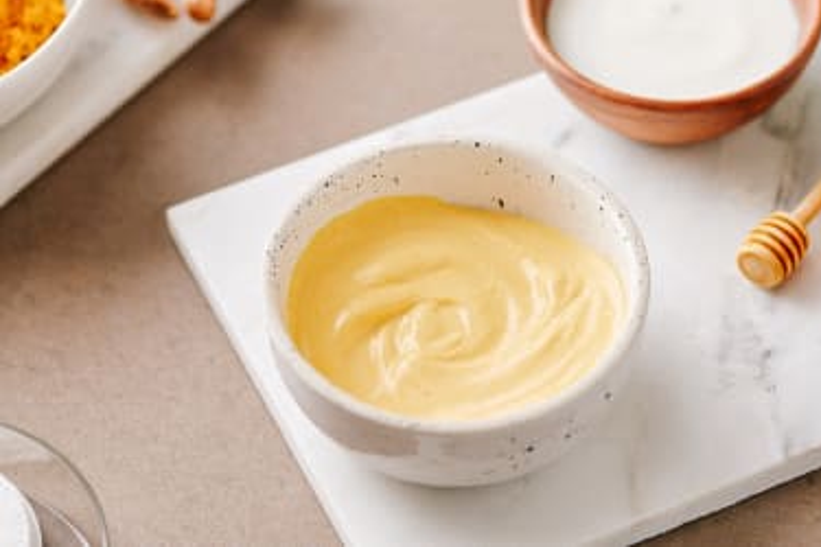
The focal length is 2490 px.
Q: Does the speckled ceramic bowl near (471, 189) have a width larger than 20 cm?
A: no
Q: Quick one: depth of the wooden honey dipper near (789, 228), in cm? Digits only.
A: 79.9
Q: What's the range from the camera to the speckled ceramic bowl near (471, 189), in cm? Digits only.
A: 78.1
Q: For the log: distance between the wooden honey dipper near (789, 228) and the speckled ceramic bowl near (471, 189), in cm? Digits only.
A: 10.4
